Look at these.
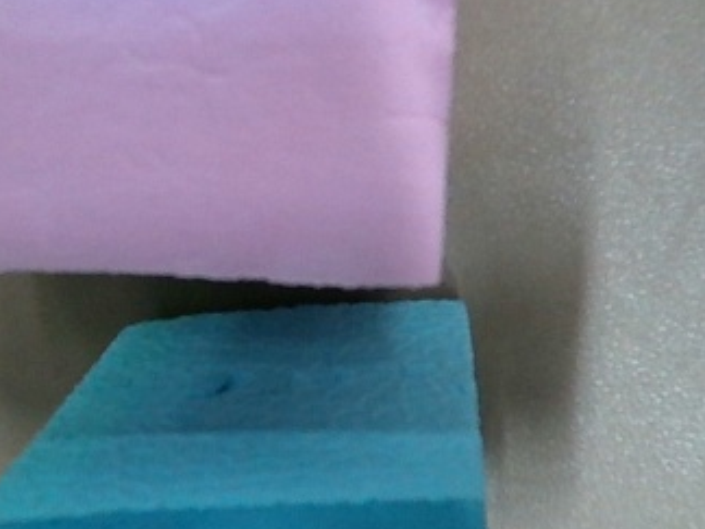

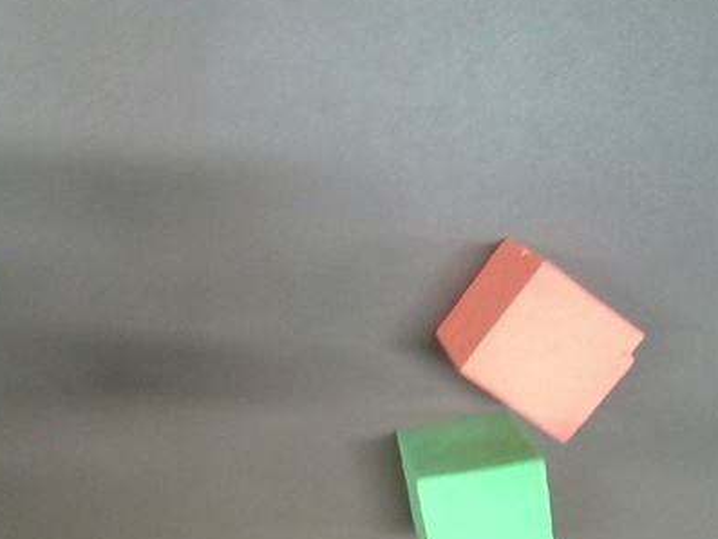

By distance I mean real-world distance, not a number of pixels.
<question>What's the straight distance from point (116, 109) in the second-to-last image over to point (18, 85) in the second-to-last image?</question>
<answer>10 mm</answer>
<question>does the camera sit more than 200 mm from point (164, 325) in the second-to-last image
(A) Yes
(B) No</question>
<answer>(B) No</answer>
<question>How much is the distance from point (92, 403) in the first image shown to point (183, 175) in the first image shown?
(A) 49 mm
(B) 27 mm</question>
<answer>(A) 49 mm</answer>
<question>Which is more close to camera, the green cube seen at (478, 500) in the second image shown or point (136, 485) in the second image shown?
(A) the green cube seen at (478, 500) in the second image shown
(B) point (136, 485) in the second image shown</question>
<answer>(A) the green cube seen at (478, 500) in the second image shown</answer>
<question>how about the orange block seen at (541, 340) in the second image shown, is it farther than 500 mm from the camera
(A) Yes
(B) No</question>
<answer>(B) No</answer>
